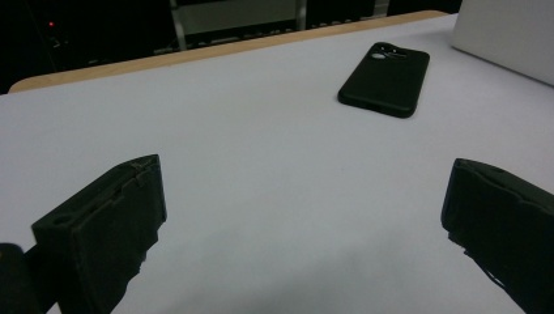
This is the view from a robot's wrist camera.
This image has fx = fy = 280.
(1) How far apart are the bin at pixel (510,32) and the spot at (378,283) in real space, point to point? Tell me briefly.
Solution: Best guess: 36.2 cm.
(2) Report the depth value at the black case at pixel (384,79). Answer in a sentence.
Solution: The black case at pixel (384,79) sits about 31.6 cm away.
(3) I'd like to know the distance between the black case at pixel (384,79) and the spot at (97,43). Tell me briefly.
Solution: Straight line: 185.0 cm.
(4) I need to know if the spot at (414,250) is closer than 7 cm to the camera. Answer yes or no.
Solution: No
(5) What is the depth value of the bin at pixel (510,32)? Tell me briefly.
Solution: Depth: 33.7 cm.
